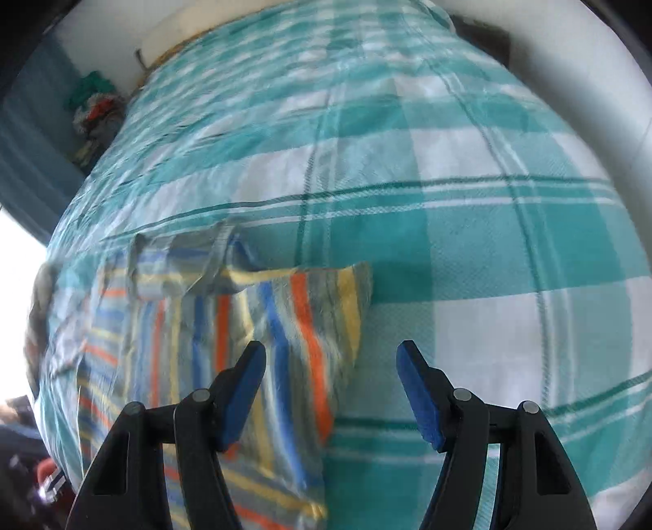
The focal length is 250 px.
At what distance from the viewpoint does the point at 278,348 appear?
141 mm

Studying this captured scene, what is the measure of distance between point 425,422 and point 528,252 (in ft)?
0.440

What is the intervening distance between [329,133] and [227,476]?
32.4 cm

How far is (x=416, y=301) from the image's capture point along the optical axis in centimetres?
14.6

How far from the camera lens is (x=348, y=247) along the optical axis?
174 millimetres

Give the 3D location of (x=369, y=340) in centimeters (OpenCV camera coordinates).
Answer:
(2.3, 3.6, 14.5)

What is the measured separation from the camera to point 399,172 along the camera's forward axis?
0.615 ft

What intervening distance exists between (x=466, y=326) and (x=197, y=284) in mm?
207

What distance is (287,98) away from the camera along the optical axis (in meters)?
0.323

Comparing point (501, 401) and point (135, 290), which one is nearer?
point (501, 401)

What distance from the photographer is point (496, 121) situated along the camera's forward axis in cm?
18.1

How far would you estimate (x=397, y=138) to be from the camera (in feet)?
0.674

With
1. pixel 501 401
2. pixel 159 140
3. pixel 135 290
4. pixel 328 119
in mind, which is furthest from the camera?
pixel 159 140

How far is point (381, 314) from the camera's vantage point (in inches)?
5.86

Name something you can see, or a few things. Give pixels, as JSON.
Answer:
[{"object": "white wall", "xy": [571, 82]}]

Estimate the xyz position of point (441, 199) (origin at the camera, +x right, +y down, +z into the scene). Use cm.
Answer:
(8.2, -5.9, 16.6)

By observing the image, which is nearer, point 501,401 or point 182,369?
point 501,401

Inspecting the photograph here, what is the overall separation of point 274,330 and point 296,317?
0.018 metres
